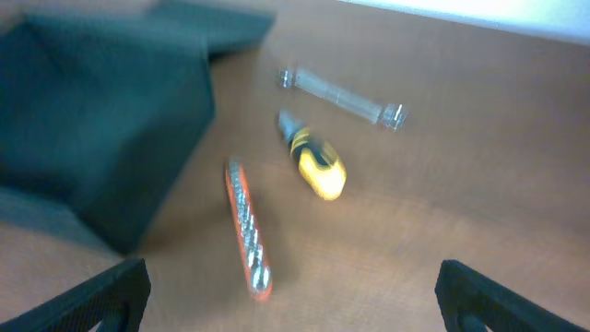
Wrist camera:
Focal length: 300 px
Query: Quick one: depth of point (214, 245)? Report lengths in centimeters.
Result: approximately 26.1 centimeters
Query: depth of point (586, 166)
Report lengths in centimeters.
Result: approximately 34.8 centimeters
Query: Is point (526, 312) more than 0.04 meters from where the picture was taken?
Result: yep
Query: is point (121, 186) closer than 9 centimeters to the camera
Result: nope
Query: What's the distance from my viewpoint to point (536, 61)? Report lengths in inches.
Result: approximately 18.8 inches
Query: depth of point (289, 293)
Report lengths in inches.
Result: approximately 9.5 inches
